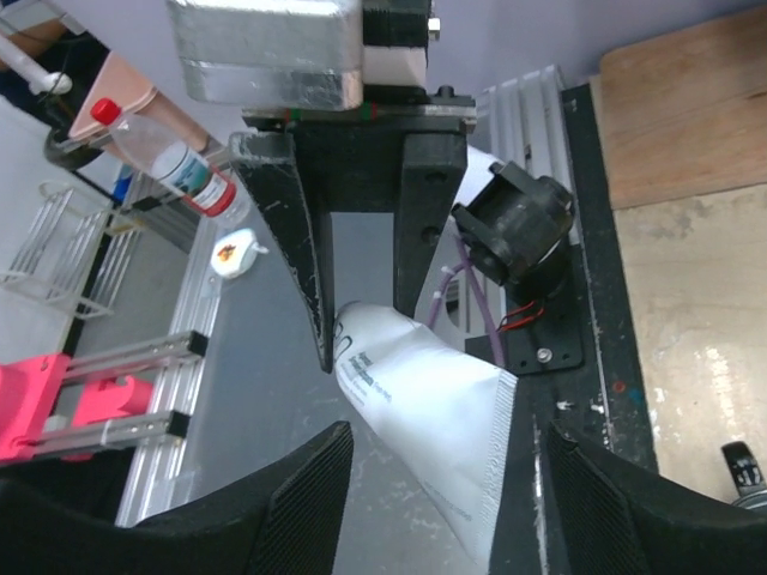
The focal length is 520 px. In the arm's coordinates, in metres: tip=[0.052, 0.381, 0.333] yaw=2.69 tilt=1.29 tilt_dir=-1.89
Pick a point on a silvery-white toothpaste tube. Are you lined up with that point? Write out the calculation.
Silvery-white toothpaste tube: pixel (429, 395)
Spot straight below the gripper: (450, 422)
Gap right in the image ≈ 0.000 m
Gap up in the image ≈ 0.003 m
Image right, in the arm's axes = (cos(yaw), sin(yaw)) = (cos(2.69), sin(2.69)) = (-0.900, 0.436)
Image up, in the arm's axes = (-sin(yaw), cos(yaw)) = (-0.436, -0.900)
Move = gap right × image right + gap up × image up = 0.000 × (-0.900, 0.436) + 0.003 × (-0.436, -0.900) = (-0.001, -0.003) m
Goal = tip + move = (0.052, 0.381) + (-0.001, -0.003) = (0.051, 0.378) m
Length of the move = √((-0.001)² + (-0.003)²) = 0.003 m
Lined up (within 0.02 m)? 0.003 < 0.02, so yes
